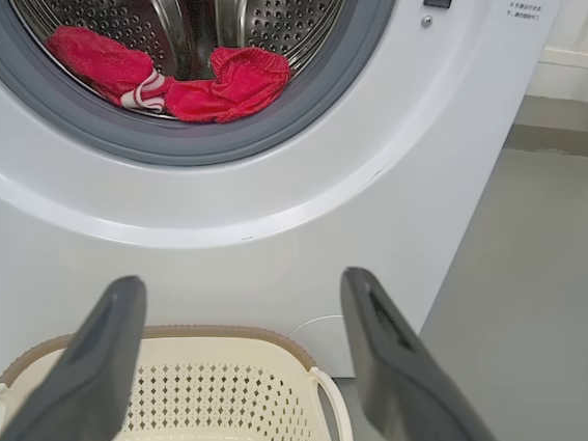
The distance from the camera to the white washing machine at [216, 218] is 47 cm.
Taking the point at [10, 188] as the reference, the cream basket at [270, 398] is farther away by 12 cm.
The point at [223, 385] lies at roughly 53 cm from the camera.
